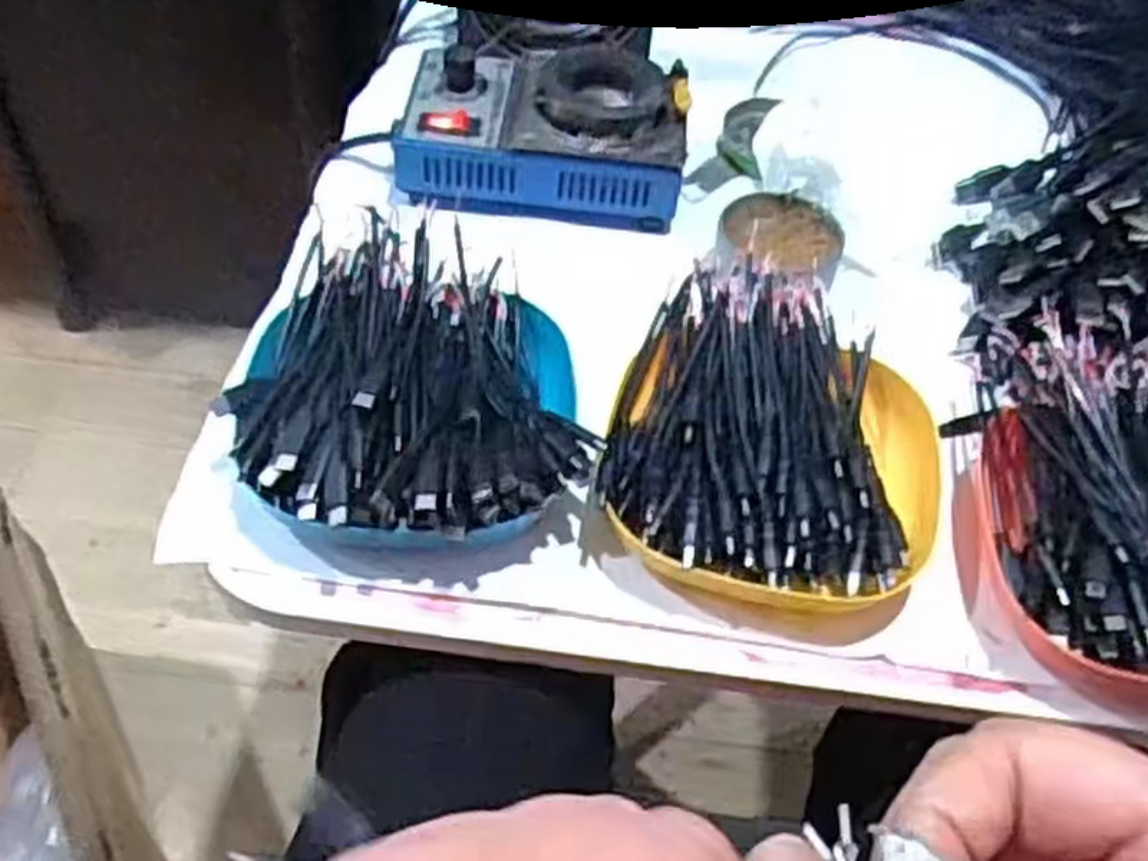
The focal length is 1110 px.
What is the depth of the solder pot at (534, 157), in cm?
60.4
